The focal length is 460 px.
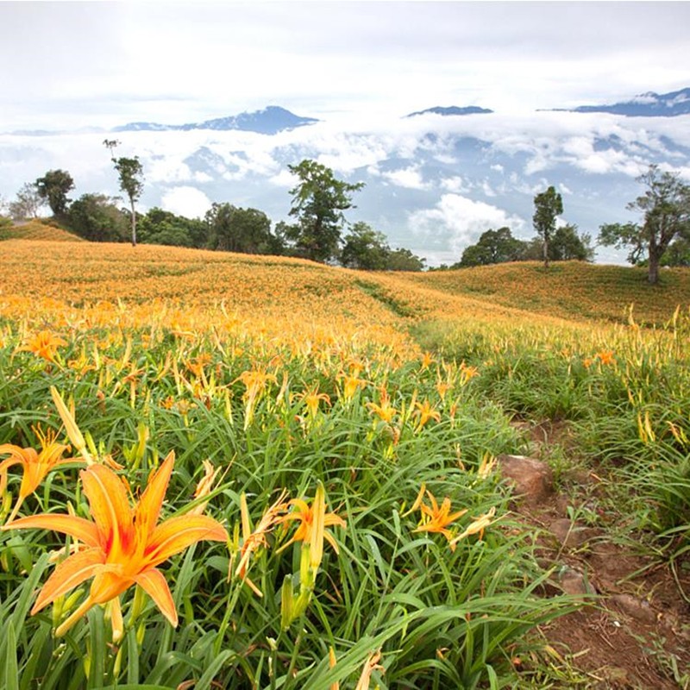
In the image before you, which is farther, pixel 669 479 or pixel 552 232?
pixel 552 232

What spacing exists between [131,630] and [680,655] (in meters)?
1.71

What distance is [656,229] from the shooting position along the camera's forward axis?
3067 centimetres

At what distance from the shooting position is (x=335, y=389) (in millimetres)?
2646

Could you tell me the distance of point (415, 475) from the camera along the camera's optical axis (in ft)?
5.76

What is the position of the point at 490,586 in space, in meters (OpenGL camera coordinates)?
(0.42, -0.71, -1.36)

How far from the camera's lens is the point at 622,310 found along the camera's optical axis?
80.5ft

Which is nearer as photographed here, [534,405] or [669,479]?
[669,479]

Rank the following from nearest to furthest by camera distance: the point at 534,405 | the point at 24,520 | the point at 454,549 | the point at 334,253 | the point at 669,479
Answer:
the point at 24,520
the point at 454,549
the point at 669,479
the point at 534,405
the point at 334,253

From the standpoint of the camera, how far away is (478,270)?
37.2m

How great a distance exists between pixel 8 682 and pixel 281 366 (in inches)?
79.4

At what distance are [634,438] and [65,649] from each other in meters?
2.79

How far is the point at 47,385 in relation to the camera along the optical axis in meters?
1.81

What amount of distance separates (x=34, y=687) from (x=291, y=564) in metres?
0.63

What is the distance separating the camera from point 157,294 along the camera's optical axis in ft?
54.2

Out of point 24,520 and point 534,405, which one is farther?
point 534,405

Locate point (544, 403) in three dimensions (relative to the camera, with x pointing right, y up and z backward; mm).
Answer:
(1571, -458, -3654)

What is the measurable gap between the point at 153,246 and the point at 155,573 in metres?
38.8

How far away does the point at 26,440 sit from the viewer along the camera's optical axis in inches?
66.3

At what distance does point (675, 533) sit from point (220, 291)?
17.2m

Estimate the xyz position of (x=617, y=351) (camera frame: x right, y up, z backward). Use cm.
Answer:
(219, -5, -373)

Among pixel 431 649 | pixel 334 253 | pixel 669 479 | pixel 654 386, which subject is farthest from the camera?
pixel 334 253

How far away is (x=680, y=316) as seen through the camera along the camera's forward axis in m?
3.63
